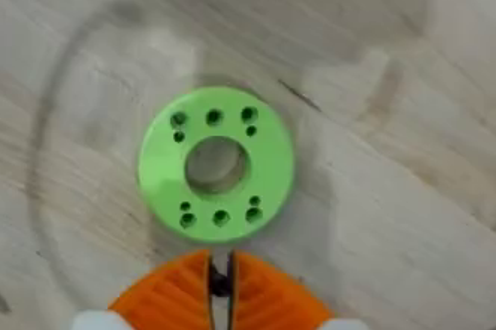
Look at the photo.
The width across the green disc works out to 0.087 metres.
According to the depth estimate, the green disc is 0.318 metres from the camera.
